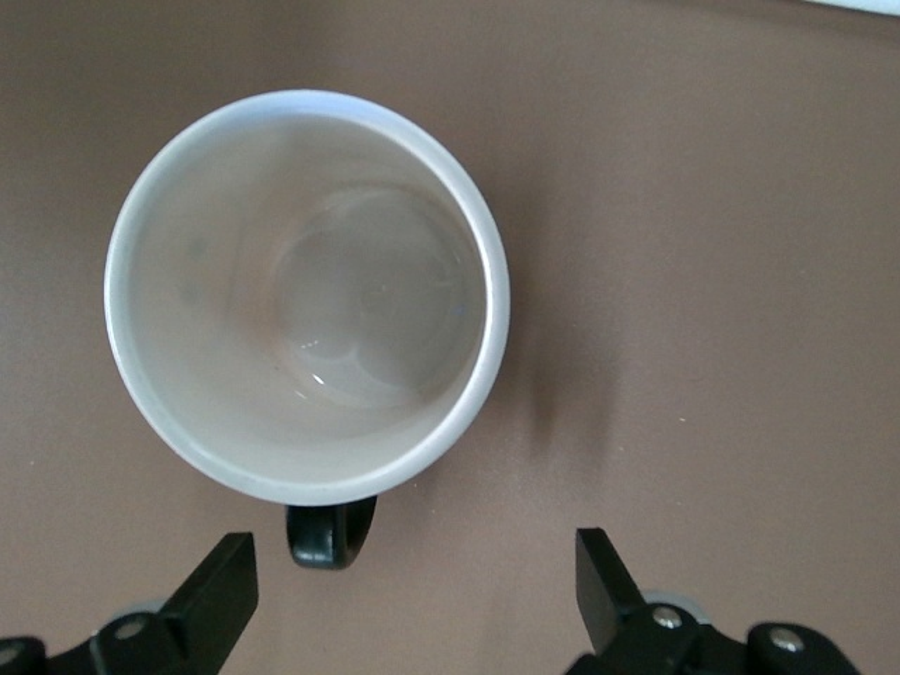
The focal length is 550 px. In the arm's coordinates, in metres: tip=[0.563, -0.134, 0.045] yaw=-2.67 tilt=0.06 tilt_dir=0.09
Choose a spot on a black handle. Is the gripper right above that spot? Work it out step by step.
Black handle: pixel (329, 533)
Where the gripper would land: (431, 484)
Gap right in the image ~ -0.019 m
Gap up in the image ~ 0.014 m (measured in the arm's xy plane; from this camera angle, the point appears below the landing spot)
Image right, in the arm's axes = (cos(yaw), sin(yaw)) = (cos(-2.67), sin(-2.67)) = (-0.891, -0.454)
Image up, in the arm's axes = (-sin(yaw), cos(yaw)) = (0.454, -0.891)
Move = gap right * image right + gap up * image up = -0.019 * (-0.891, -0.454) + 0.014 * (0.454, -0.891) = (0.023, -0.004) m
Goal = tip + move = (0.563, -0.134) + (0.023, -0.004) = (0.586, -0.138) m
Length of the move = sqrt(0.023**2 + (-0.004)**2) = 0.023 m
Lined up (within 0.02 m)? 0.023 >= 0.02, so no
